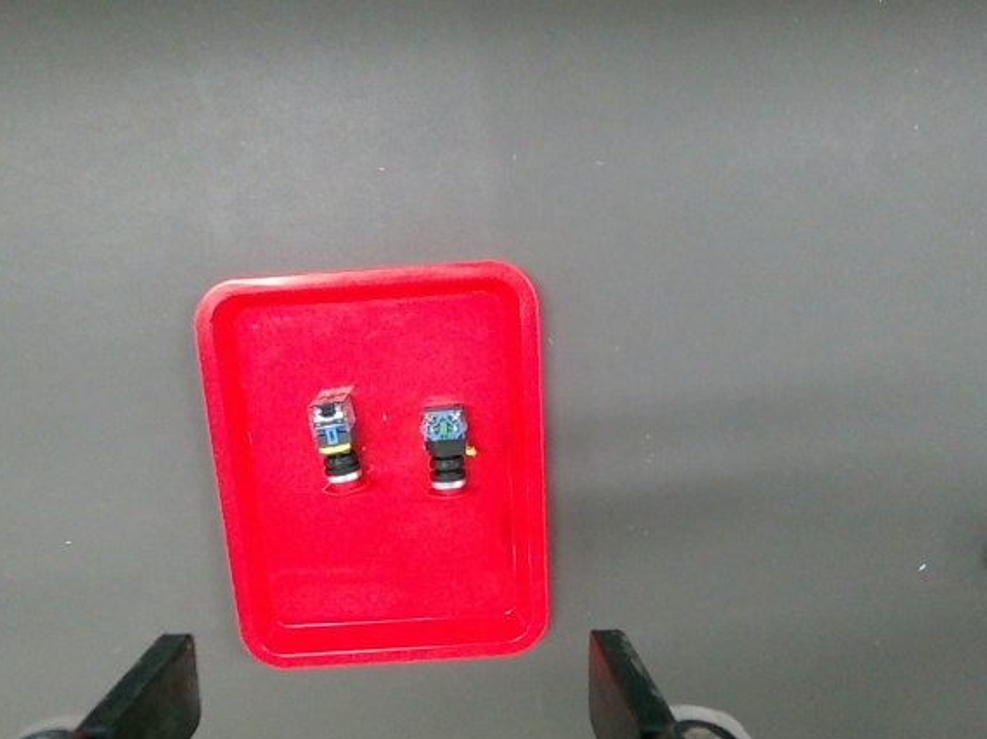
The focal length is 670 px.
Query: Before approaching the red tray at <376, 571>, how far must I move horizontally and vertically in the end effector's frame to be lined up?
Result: left by 4.4cm, then down by 10.6cm
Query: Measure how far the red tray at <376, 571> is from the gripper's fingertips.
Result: 43.3cm
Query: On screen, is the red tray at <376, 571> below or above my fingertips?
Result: above
